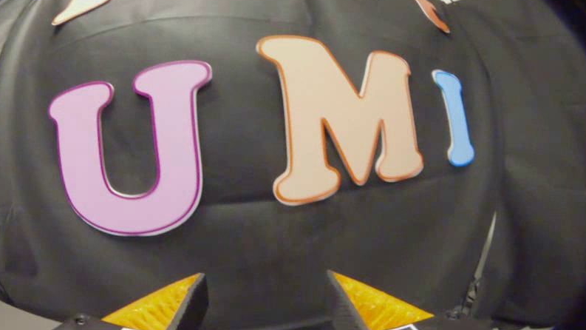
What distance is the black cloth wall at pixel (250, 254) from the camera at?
The depth is 14.7 in.
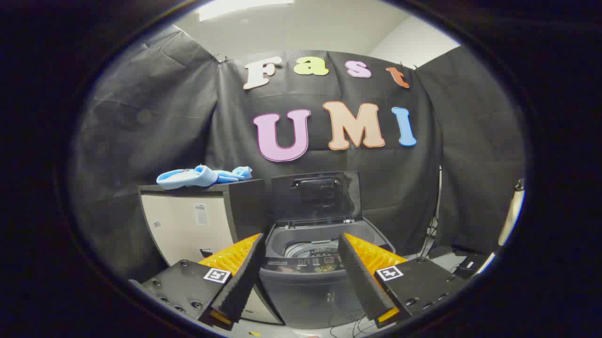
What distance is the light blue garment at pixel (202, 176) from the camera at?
The depth is 10.4 in.
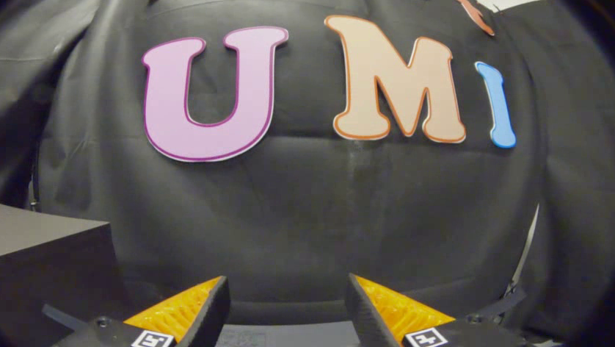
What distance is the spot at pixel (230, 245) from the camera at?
The depth is 13.3 in.
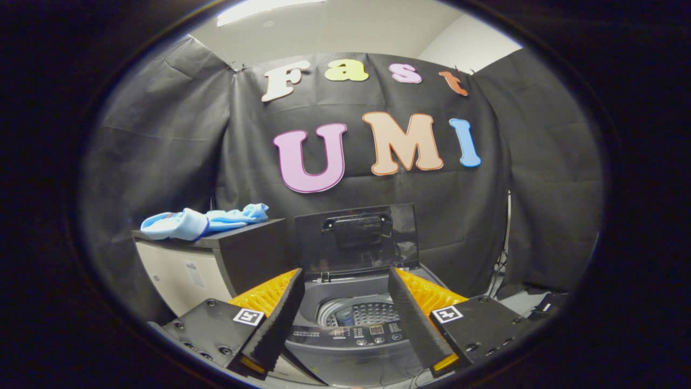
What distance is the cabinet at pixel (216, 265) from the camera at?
The depth is 7.1 in.
